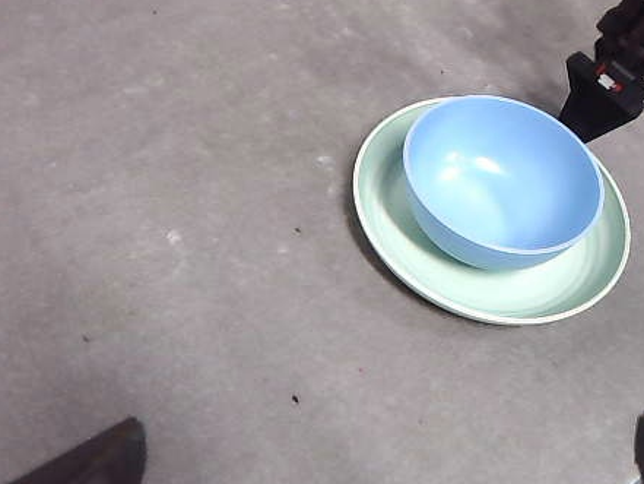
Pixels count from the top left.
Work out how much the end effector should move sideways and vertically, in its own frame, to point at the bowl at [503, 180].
To line the gripper up with the bowl at [503, 180] in its own frame, it should move 8.1 centimetres right and 3.7 centimetres down.
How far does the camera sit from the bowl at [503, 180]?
Looking through the camera, the bowl at [503, 180] is about 49.5 centimetres away.
